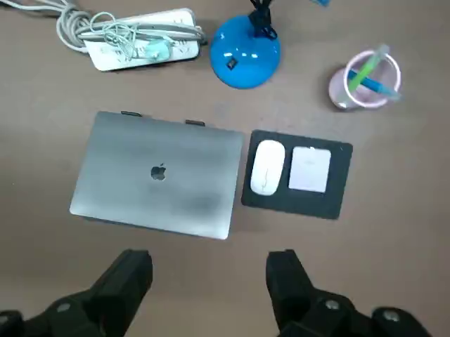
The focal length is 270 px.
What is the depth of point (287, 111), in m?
0.56
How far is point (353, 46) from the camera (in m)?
0.53
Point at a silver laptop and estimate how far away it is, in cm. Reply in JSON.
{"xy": [159, 174], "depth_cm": 52.7}
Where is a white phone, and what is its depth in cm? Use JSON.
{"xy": [311, 170], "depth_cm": 55.8}
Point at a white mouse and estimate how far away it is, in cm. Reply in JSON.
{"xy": [267, 166], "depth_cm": 54.4}
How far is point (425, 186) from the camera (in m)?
0.55
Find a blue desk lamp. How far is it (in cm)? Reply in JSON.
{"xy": [245, 51], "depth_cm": 53.0}
